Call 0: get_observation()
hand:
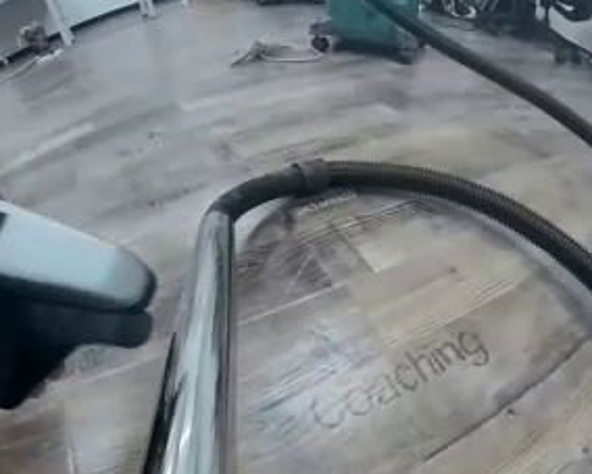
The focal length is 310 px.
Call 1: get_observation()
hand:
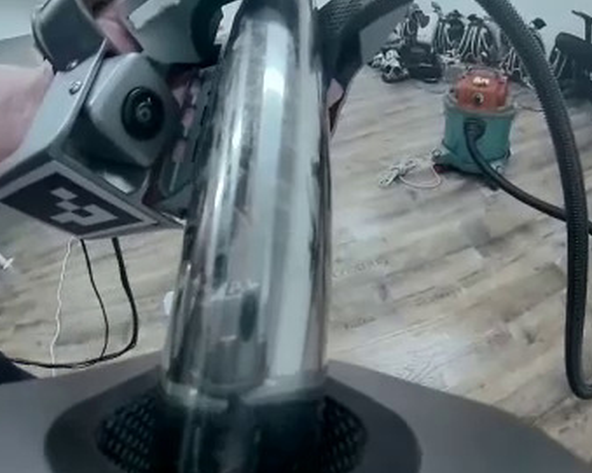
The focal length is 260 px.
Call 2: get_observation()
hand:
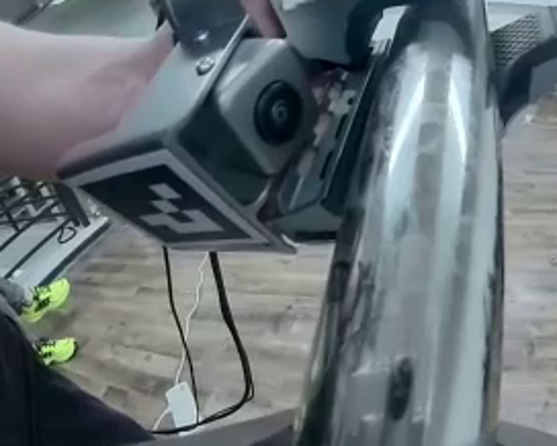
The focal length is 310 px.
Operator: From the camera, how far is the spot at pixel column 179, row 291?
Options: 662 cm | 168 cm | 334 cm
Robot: 168 cm
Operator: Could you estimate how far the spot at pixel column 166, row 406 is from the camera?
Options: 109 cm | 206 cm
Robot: 109 cm
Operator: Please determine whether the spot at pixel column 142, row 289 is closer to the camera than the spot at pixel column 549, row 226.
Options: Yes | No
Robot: No
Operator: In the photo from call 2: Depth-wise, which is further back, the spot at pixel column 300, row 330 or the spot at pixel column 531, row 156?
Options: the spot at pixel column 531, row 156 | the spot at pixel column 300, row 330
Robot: the spot at pixel column 531, row 156
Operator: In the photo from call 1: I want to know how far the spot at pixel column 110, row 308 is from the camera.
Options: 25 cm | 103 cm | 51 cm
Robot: 103 cm
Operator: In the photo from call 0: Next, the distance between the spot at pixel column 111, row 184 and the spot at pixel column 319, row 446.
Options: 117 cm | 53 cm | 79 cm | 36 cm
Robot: 53 cm
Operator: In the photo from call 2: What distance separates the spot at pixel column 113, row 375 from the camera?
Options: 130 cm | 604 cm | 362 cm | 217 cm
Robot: 130 cm
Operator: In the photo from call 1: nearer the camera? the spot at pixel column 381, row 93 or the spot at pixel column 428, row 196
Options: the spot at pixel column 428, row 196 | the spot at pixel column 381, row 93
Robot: the spot at pixel column 428, row 196
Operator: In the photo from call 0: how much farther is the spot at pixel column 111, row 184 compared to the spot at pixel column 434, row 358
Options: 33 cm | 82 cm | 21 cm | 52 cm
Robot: 21 cm
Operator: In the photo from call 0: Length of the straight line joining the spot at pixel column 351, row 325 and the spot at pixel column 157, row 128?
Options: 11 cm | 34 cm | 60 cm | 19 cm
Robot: 60 cm
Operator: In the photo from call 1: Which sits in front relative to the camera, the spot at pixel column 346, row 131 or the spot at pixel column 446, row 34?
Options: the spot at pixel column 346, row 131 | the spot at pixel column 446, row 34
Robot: the spot at pixel column 346, row 131
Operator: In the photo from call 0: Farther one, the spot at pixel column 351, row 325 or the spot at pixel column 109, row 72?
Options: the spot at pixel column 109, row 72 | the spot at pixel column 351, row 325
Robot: the spot at pixel column 109, row 72
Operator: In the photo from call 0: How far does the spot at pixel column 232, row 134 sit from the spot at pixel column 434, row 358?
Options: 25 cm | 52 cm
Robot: 52 cm
